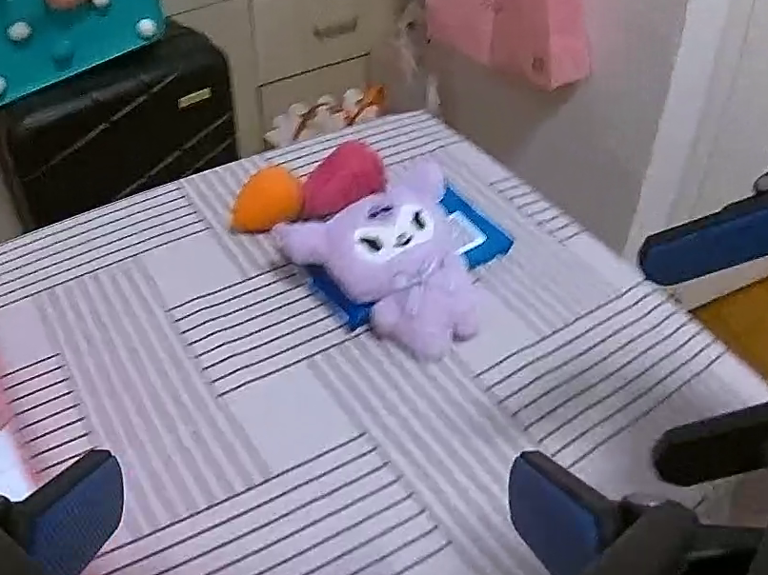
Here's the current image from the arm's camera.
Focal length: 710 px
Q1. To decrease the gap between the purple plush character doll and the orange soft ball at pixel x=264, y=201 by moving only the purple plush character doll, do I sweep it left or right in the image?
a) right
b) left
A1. b

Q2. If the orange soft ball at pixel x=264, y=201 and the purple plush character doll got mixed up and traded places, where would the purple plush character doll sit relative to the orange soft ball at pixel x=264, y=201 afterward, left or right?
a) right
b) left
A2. b

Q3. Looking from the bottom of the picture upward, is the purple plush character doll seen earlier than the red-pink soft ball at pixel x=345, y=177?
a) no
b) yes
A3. b

